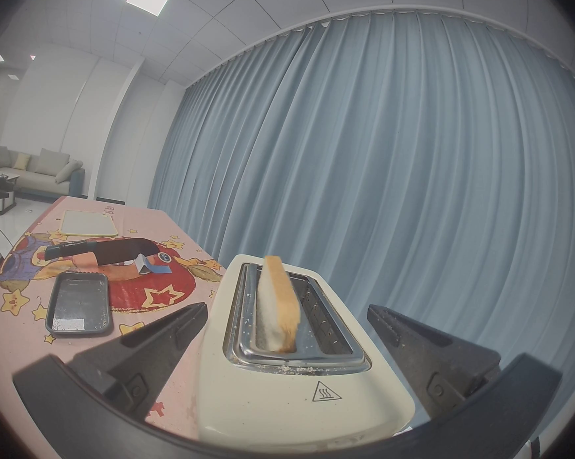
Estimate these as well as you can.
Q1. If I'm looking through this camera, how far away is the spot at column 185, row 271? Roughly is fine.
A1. about 41 centimeters

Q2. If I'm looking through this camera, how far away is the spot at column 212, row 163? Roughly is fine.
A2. about 152 centimeters

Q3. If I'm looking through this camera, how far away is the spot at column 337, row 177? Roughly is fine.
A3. about 84 centimeters

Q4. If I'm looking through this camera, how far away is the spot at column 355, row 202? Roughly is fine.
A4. about 77 centimeters

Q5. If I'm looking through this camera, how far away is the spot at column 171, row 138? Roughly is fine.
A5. about 252 centimeters

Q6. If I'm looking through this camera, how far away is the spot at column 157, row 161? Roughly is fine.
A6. about 280 centimeters

